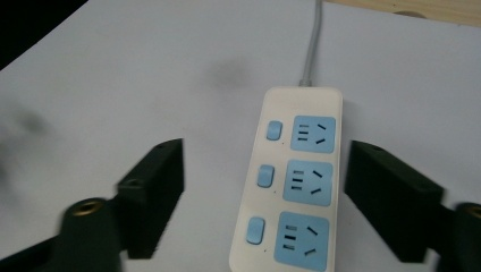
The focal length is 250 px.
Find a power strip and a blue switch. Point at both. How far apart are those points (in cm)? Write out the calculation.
Power strip: pixel (285, 235), depth ≈ 17.0 cm
Blue switch: pixel (255, 222), depth ≈ 17.8 cm
Gap across the image ≈ 2.1 cm
Depth gap = 17.8 - 17.0 = 0.8 cm
Distance = √(gap across the image² + depth gap²) = √(2.1² + 0.8²) = 2.2 cm
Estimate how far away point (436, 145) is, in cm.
20.1
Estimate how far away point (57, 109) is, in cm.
35.3
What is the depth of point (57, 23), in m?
0.491
